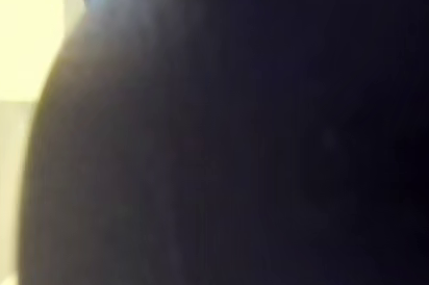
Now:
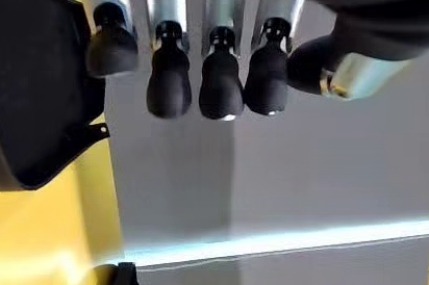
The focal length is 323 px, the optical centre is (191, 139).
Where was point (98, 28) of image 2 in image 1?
moved
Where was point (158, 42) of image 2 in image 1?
moved
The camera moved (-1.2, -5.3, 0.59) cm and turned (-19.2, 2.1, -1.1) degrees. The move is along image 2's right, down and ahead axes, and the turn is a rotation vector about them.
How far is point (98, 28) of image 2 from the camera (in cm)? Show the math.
In image 1: it moved, so can't triangulate
Depth ~ 11.3 cm
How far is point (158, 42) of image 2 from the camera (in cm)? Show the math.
In image 1: it moved, so can't triangulate
Depth ~ 11.8 cm
